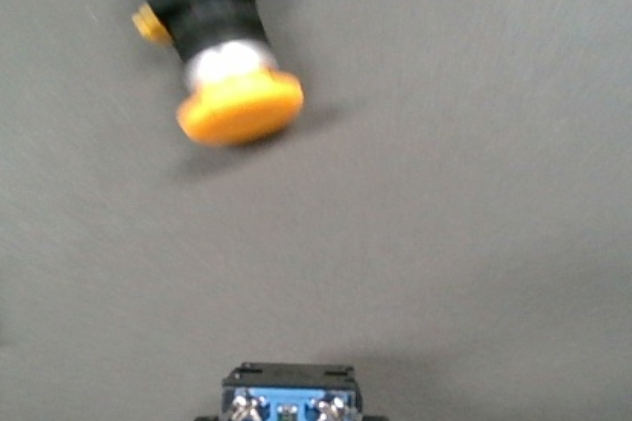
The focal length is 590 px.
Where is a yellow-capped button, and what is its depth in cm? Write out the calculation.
Location: (240, 110)
Opposite edges: (181, 126), (301, 92)
Size in the image = √((301 − 181)² + (126 − 92)²) = 125 px
True size ≈ 3.7 cm
Depth = focal length × true size / size in the image = 590 × 3.7 / 125 = 17.5 cm
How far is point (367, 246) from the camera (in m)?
0.197
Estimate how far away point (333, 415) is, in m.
0.135
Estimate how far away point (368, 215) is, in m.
0.197
